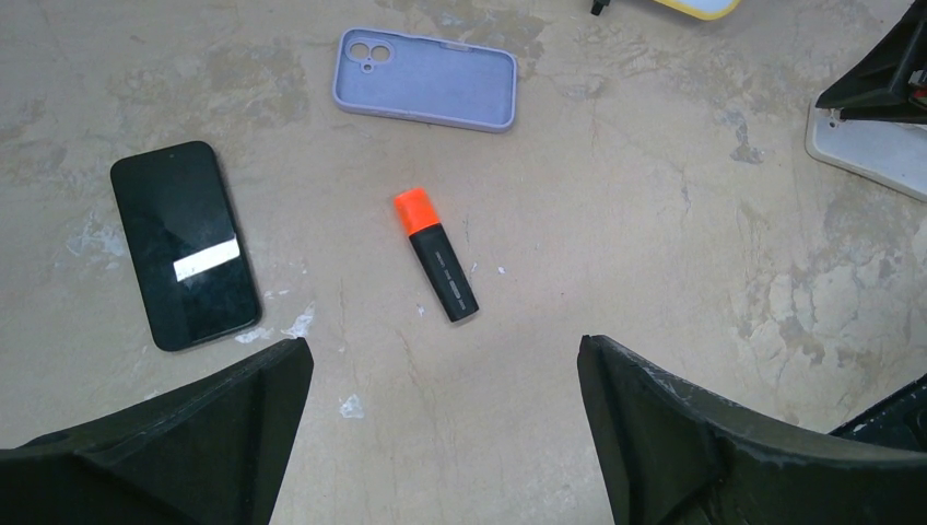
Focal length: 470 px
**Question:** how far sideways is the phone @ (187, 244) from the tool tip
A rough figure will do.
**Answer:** Left by 0.19 m.

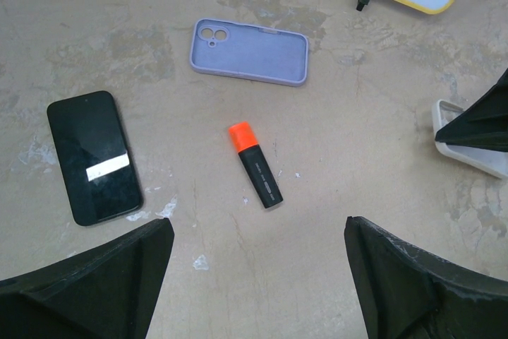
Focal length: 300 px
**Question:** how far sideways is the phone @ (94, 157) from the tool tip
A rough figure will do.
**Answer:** Left by 0.19 m.

